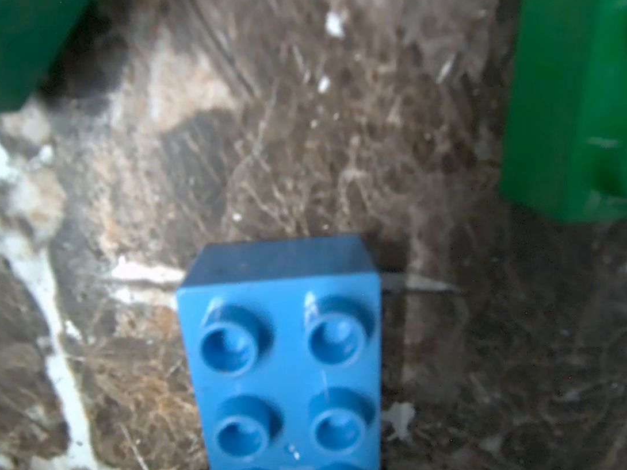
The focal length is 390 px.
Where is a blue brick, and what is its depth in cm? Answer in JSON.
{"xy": [279, 305], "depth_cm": 6.1}
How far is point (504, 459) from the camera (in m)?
0.097
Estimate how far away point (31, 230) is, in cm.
7.6
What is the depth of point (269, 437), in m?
0.071
